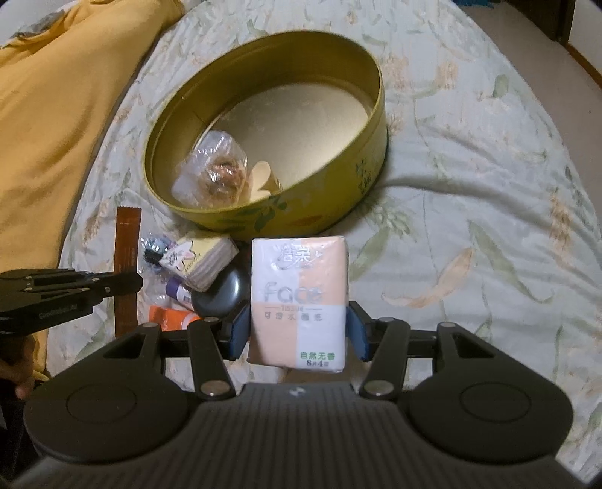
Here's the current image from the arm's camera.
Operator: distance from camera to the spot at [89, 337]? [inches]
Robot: Approximately 11.3 inches
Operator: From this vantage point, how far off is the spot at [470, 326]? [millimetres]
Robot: Approximately 178 millimetres
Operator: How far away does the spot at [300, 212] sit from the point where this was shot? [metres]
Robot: Approximately 0.222 metres
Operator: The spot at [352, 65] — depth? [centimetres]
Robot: Approximately 28.0 centimetres
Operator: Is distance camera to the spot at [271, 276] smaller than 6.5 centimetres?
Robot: No
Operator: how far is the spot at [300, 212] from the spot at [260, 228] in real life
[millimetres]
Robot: Approximately 35 millimetres
